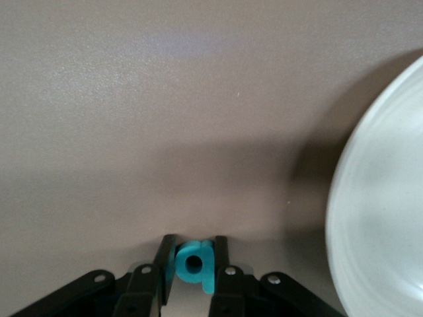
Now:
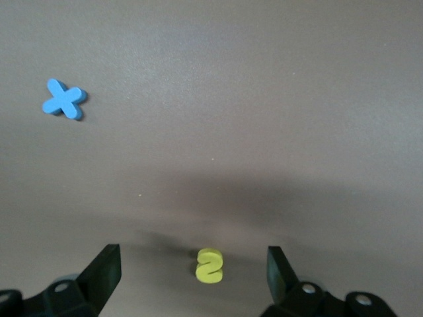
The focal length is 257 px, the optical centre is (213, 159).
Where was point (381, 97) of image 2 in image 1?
out of view
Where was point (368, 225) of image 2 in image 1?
[123, 111]
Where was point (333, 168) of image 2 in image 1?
[46, 53]
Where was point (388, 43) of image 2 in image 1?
out of view
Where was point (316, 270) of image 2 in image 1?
[87, 191]
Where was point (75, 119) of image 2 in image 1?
out of view
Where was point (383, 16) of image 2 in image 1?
out of view
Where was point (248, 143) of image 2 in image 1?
out of view
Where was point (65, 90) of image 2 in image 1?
out of view
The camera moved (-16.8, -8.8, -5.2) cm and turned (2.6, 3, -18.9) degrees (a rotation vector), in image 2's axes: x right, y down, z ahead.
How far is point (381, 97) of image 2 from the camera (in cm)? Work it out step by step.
Same point in image 1: out of view, so can't triangulate
Depth ≈ 18.7 cm
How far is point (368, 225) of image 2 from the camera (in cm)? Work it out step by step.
Same point in image 1: (123, 111)
Lens distortion: small
Without the rotation = (123, 111) rotated by (-2.6, -3, 18.9) degrees = (128, 93)
Parallax in x = 128 - 368 = -240 px
Pixels from centre = 128 - 213 = -85 px
Depth = (focal length × move right - pixels from centre × move ahead) / parallax = (257 × (-16.8) - (-85) × (-5.2)) / (-240) = (-4317.6 - 442) / (-240) = -4759.6 / (-240) = 19.8 cm
